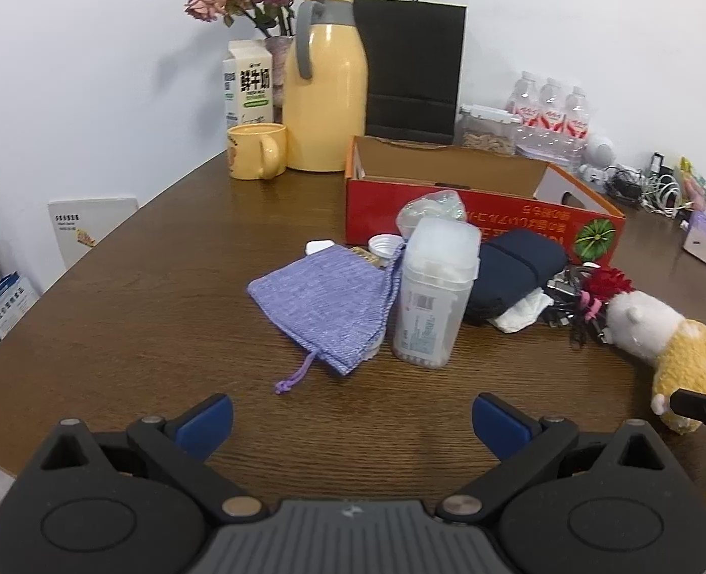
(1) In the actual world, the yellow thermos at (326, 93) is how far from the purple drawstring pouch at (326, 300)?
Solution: 0.395 m.
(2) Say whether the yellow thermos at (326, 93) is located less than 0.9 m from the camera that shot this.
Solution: Yep.
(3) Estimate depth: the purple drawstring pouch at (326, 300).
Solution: 0.278 m.
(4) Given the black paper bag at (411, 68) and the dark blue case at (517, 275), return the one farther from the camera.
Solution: The black paper bag.
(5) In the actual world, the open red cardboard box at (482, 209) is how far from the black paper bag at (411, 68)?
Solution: 0.418 m.
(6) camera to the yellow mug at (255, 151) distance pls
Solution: 0.529 m.
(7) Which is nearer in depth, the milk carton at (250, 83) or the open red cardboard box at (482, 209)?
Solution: The open red cardboard box.
